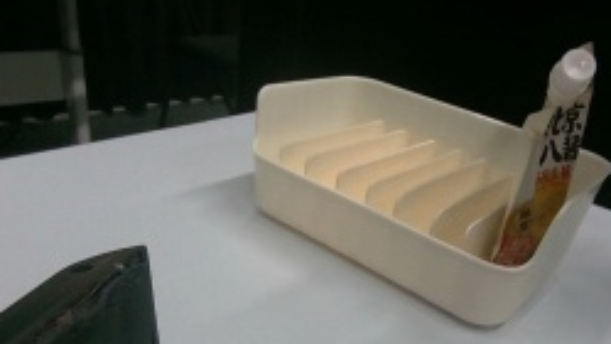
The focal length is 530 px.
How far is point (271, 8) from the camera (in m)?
1.36
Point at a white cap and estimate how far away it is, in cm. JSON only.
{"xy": [572, 72], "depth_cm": 28.0}
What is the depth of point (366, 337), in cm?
30.8
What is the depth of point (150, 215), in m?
0.39
